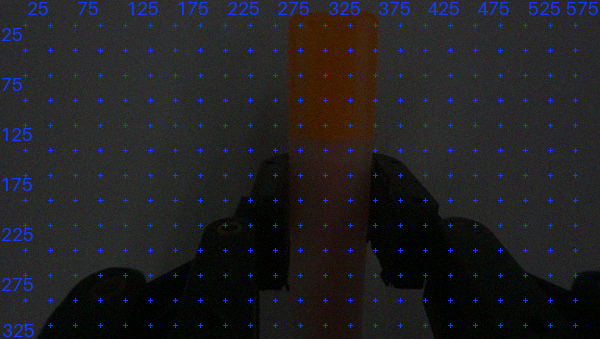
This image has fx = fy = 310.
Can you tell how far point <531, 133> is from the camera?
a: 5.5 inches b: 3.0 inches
a: 5.5 inches
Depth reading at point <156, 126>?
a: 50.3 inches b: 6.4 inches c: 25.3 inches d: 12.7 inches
b: 6.4 inches
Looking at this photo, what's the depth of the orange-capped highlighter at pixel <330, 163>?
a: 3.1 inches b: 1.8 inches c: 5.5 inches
a: 3.1 inches
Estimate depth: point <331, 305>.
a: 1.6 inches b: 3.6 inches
b: 3.6 inches
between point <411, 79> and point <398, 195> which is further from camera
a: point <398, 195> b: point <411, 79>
b: point <411, 79>
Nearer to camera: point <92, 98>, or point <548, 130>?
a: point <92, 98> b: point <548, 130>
b: point <548, 130>
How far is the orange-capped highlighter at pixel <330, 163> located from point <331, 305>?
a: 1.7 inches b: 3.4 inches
a: 1.7 inches
